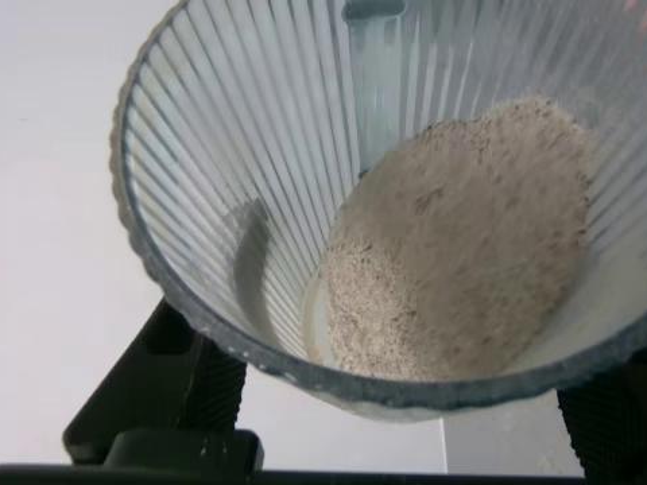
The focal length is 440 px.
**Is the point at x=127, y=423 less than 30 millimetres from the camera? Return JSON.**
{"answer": false}

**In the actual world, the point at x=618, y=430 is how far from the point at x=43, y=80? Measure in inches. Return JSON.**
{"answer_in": 18.1}

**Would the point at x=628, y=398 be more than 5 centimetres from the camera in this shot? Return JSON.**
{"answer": true}

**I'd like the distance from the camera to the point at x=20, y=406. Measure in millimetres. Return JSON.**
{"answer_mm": 475}

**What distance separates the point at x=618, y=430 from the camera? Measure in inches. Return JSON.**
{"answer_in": 2.8}

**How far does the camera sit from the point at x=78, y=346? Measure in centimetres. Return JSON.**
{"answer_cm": 47.4}

